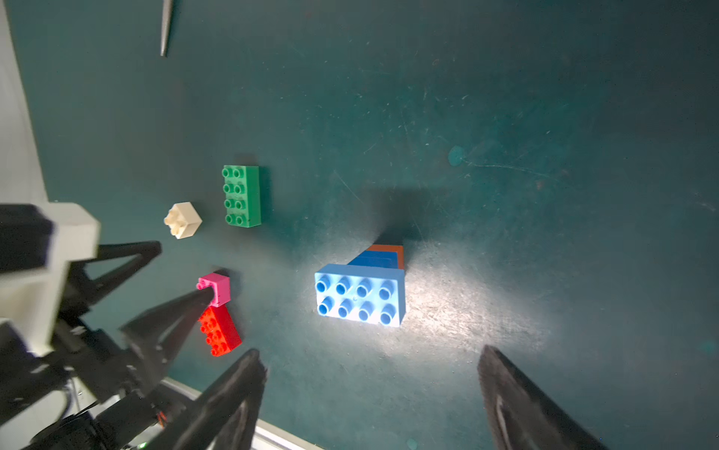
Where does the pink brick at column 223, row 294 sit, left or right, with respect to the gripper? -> Left.
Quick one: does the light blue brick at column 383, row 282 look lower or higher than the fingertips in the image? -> Higher.
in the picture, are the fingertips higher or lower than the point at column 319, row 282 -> Lower.
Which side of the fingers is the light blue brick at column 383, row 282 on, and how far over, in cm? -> Right: 1.1 cm.
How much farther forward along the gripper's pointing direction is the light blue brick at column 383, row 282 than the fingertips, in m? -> Roughly 0.072 m.
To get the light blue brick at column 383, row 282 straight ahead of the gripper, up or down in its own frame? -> Down.
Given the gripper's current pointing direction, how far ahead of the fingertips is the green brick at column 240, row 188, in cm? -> Roughly 20.2 cm.
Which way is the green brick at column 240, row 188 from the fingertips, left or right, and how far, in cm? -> Left: 14.0 cm.
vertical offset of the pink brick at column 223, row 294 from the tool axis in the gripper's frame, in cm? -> Down: 14.3 cm.
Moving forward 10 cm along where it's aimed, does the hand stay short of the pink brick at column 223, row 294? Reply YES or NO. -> YES.
